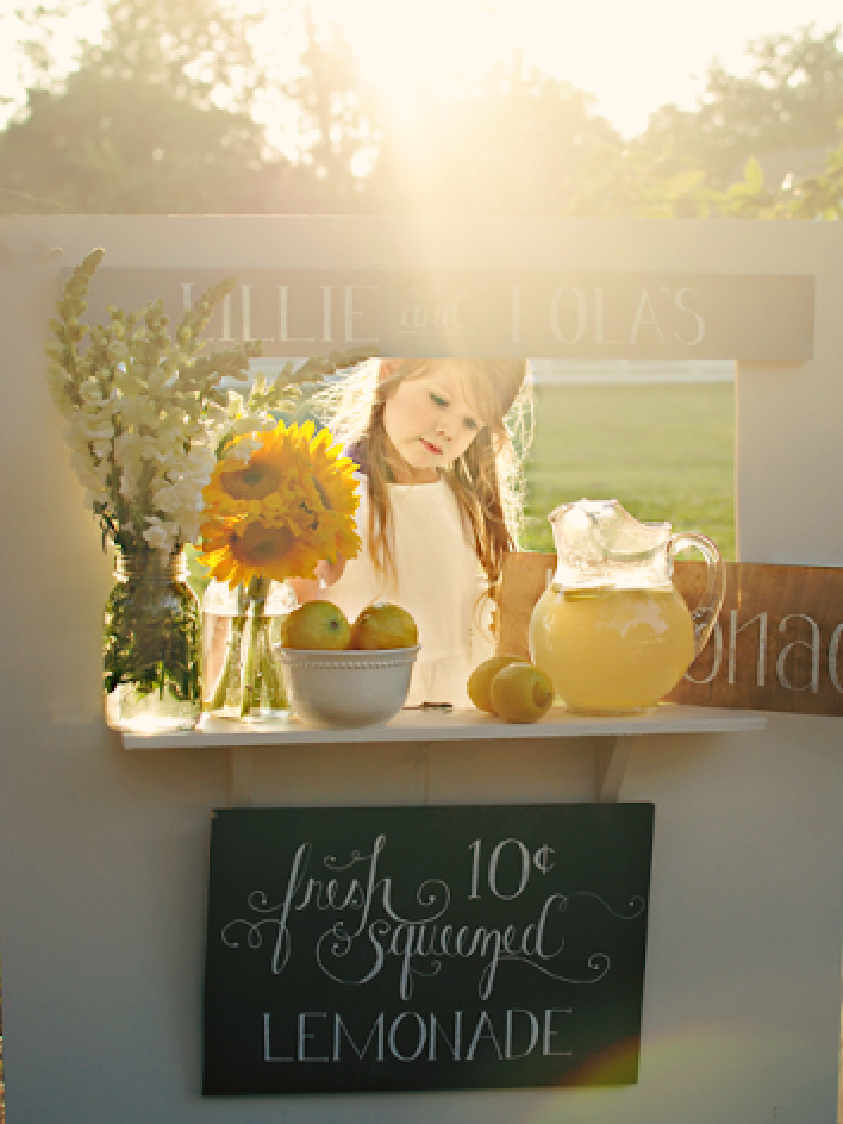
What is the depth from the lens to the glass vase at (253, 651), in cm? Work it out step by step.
Edge pixels: (272, 581), (272, 719)
Physical span across the view ≈ 22.7 cm
Apparent span = 719 - 581 = 138 px
Focal length ≈ 1340 px
Distance from the camera = focal length * physical span / apparent span = 1340 * 22.7 / 138 = 220.4 cm
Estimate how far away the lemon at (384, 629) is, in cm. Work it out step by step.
Edge pixels: (351, 626), (417, 626)
Physical span across the view ≈ 10.2 cm
Apparent span = 417 - 351 = 66 px
Distance from the camera = focal length * physical span / apparent span = 1340 * 10.2 / 66 = 207.1 cm
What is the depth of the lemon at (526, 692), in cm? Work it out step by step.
Edge pixels: (490, 692), (553, 692)
Physical span across the view ≈ 10.0 cm
Apparent span = 553 - 490 = 63 px
Distance from the camera = focal length * physical span / apparent span = 1340 * 10.0 / 63 = 212.7 cm
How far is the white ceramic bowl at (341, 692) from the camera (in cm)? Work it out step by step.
Edge pixels: (279, 658), (417, 657)
Physical span across the view ≈ 21.1 cm
Apparent span = sqrt((417 - 279)^2 + (658 - 657)^2) = 138 px
Distance from the camera = focal length * physical span / apparent span = 1340 * 21.1 / 138 = 204.9 cm
